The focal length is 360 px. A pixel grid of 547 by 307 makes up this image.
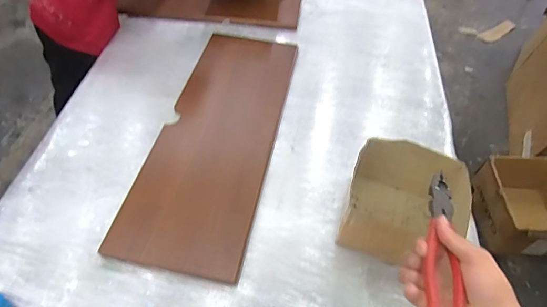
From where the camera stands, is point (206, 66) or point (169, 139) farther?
point (206, 66)

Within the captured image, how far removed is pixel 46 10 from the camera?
131.2 cm

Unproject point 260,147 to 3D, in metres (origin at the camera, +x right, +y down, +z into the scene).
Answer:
(-0.040, -0.019, 1.119)

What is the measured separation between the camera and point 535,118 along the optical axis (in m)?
2.044

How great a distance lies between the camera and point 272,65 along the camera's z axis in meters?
1.286

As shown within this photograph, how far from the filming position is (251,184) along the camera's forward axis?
103.6 centimetres

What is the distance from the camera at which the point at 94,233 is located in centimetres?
89.4

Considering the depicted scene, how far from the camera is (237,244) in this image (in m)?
0.913

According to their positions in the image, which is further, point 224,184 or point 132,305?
point 224,184

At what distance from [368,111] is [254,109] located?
0.695m

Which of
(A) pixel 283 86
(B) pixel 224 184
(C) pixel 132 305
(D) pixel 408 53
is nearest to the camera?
(C) pixel 132 305

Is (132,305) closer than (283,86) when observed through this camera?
Yes

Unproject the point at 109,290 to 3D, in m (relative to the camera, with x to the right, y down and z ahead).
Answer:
(-0.368, 0.309, 0.812)

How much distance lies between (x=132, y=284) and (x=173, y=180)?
27.4 centimetres

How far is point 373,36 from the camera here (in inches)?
62.94

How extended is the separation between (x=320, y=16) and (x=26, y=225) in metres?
1.281

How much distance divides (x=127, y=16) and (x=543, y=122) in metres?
2.133

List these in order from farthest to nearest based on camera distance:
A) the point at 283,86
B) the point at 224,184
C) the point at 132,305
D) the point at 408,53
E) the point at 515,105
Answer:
the point at 515,105, the point at 408,53, the point at 283,86, the point at 224,184, the point at 132,305

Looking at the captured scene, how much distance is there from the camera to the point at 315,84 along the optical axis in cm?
160.8

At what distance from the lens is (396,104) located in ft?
5.410

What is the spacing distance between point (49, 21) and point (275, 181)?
1.012 metres

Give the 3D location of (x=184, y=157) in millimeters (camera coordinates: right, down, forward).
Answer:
(-253, 13, 1031)

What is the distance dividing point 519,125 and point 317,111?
1.479 metres
